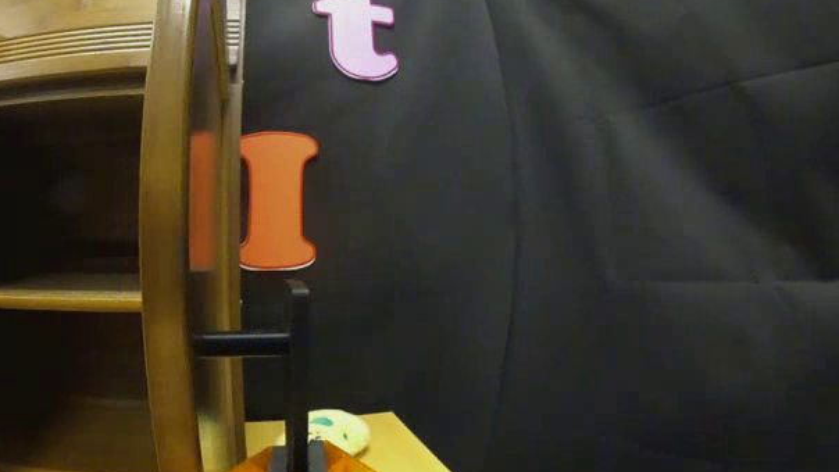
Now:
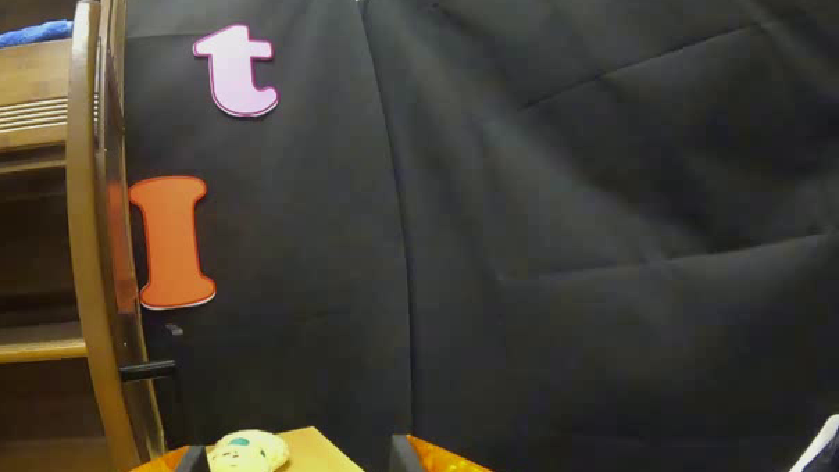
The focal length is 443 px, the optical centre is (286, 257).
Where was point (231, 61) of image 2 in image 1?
[351, 23]
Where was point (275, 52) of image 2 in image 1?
[397, 19]
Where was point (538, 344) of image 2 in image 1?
[638, 353]
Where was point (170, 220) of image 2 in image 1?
[277, 177]
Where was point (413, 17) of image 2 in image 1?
[537, 1]
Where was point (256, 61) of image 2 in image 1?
[377, 26]
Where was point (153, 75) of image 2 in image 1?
[271, 28]
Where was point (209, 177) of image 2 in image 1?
[321, 137]
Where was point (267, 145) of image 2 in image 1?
[384, 112]
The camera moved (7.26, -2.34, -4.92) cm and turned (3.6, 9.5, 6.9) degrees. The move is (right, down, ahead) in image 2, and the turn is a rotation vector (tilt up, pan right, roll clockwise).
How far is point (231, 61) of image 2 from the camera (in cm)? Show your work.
Same point in image 1: (351, 23)
Lens distortion: too large to triangulate
Depth by eye ≈ 107.2 cm
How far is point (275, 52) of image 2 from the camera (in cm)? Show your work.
Same point in image 1: (397, 19)
Lens distortion: too large to triangulate
Depth by eye ≈ 111.6 cm
